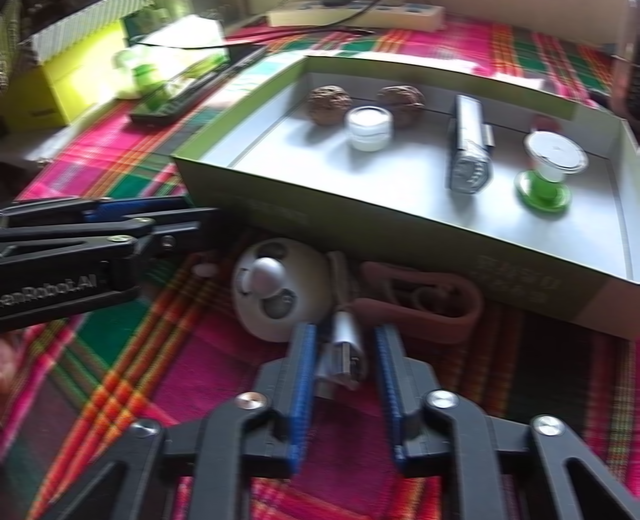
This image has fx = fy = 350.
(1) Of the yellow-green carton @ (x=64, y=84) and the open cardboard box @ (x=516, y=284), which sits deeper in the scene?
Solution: the yellow-green carton
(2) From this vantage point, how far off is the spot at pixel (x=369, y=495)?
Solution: 9.8 centimeters
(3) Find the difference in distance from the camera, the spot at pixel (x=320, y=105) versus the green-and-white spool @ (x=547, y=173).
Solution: 6.6 centimeters
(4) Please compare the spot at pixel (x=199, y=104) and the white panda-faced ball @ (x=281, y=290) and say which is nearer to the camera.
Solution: the white panda-faced ball @ (x=281, y=290)
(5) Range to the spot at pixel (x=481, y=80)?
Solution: 19.3 centimeters
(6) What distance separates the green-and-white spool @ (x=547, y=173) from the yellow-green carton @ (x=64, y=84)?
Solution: 50.3 centimeters
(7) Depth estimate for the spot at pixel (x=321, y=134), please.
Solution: 22.3 centimeters
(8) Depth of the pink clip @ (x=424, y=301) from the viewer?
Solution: 13.1 centimeters
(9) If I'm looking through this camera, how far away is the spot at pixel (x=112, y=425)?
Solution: 12.0 centimeters
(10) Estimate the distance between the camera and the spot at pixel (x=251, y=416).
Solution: 7.4 centimeters
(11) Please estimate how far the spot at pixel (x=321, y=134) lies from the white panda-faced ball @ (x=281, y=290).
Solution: 13.3 centimeters
